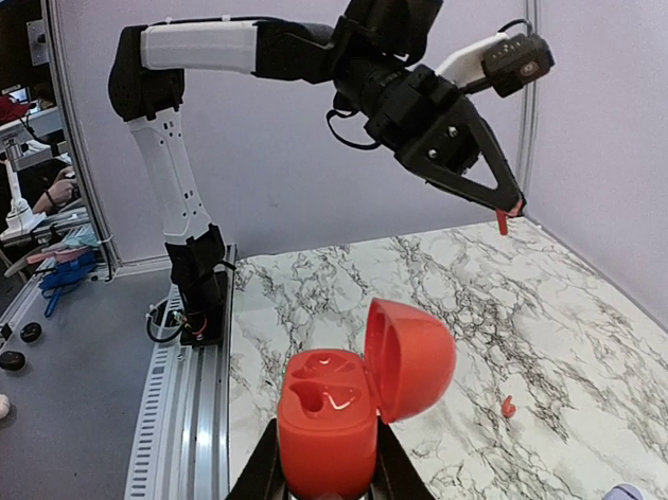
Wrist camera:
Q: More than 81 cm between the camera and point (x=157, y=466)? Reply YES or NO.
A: NO
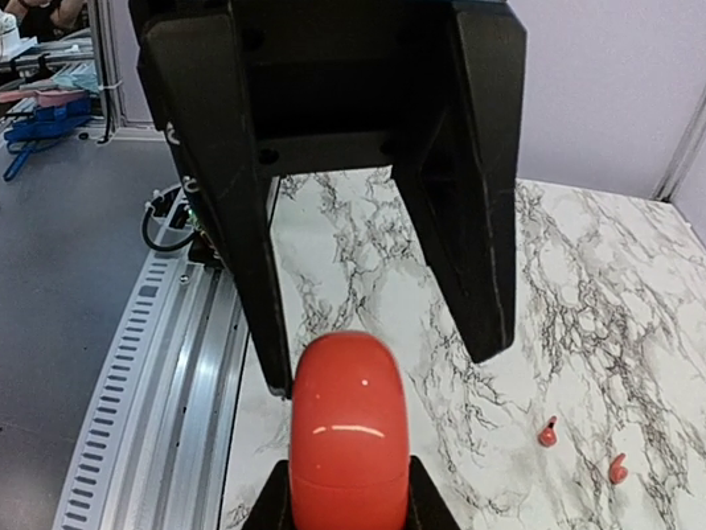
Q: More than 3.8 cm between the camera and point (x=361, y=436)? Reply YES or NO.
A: YES
